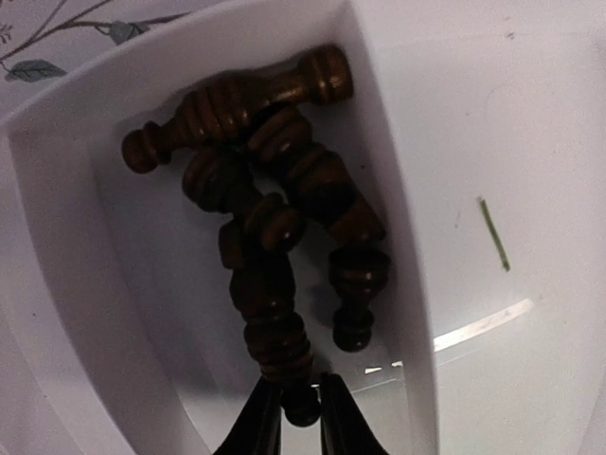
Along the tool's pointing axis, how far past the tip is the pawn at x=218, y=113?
0.7cm
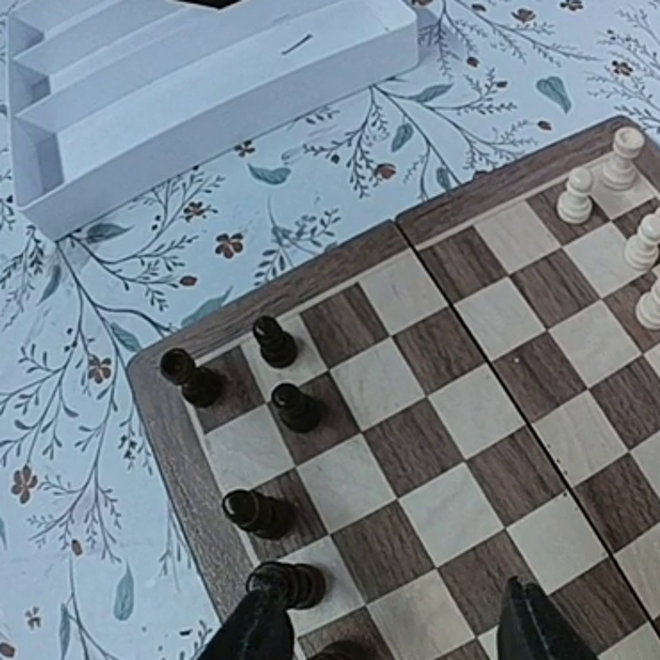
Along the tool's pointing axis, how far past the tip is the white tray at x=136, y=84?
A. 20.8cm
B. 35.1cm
B
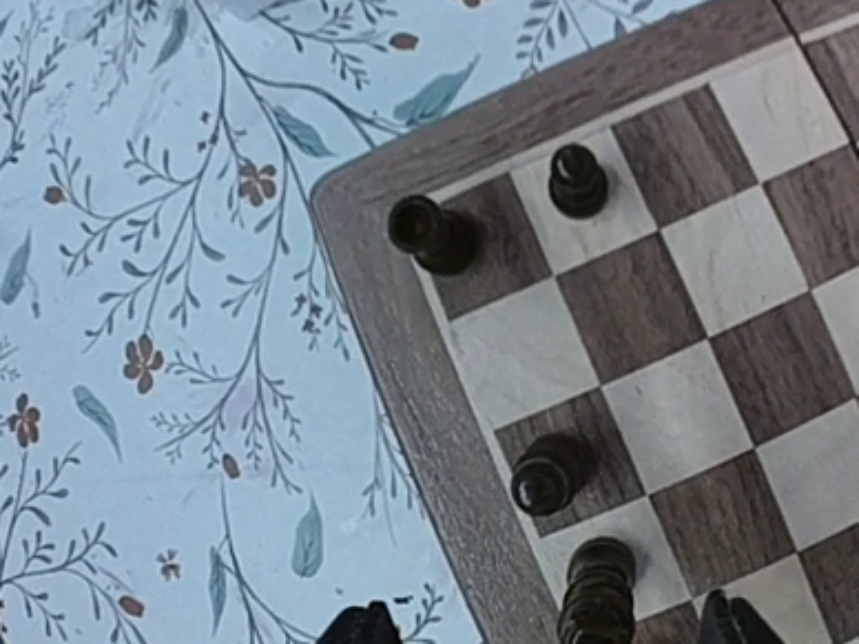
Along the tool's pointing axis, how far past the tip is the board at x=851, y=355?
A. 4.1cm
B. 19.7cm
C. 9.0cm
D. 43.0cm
C
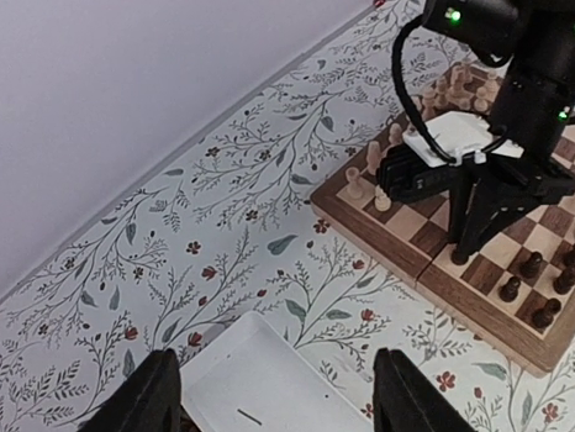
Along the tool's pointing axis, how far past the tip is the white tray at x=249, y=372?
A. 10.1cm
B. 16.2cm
B
